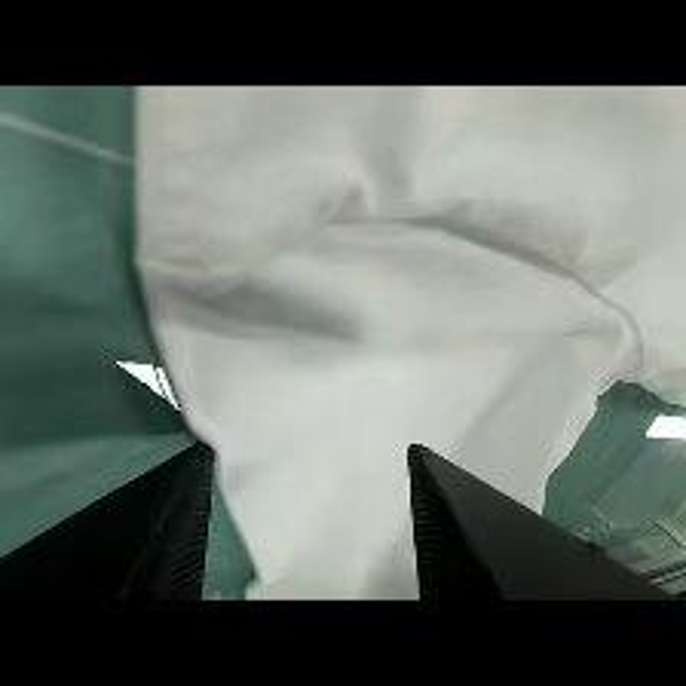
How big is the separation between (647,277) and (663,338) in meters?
0.049

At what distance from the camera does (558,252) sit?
22.7 centimetres

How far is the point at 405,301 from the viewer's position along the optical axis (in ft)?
0.659

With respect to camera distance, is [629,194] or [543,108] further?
[629,194]

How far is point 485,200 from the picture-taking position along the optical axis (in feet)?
0.632

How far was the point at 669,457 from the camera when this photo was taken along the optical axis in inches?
15.98

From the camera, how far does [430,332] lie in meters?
0.214

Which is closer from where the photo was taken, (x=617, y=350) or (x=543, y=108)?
(x=543, y=108)

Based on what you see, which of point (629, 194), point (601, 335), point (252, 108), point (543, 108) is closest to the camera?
point (252, 108)

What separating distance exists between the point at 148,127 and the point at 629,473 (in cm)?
33.5

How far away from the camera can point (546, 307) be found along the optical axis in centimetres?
24.3

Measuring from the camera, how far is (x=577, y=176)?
208mm

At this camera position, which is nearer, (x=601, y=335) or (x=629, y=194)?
(x=629, y=194)

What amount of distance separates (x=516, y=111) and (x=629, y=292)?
0.374ft

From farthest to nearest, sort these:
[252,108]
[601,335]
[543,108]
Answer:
[601,335] → [543,108] → [252,108]

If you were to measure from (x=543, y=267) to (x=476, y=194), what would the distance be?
51 millimetres

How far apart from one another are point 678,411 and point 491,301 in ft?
0.659

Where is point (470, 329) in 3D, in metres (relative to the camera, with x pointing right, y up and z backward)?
(0.046, 0.008, -0.225)

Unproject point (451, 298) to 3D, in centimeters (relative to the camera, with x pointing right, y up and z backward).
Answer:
(3.8, 1.6, -21.1)

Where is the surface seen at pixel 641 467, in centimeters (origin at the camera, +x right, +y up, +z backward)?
(17.1, -6.0, -39.1)

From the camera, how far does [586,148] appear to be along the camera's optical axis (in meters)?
0.203

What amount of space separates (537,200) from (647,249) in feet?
0.242

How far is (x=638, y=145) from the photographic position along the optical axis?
0.216 meters
